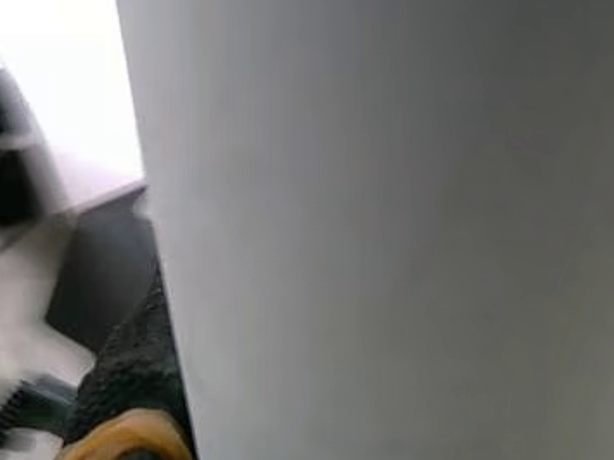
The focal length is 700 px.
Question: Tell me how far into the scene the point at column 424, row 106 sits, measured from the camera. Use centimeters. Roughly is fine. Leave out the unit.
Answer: 4

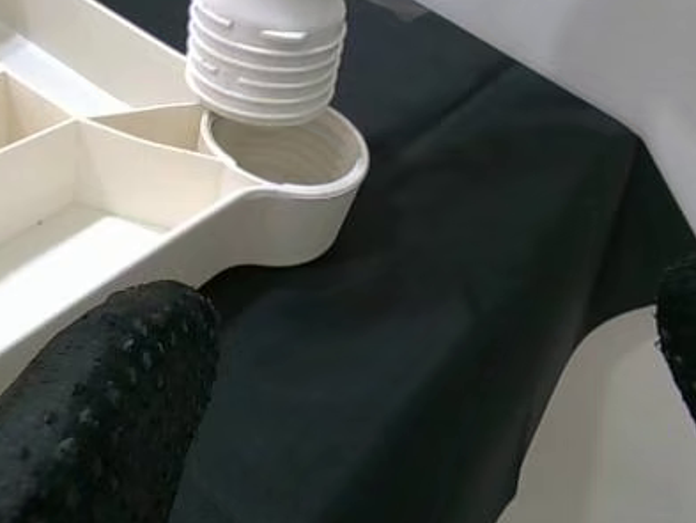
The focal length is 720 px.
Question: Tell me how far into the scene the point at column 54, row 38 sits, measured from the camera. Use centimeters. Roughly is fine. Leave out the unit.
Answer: 29

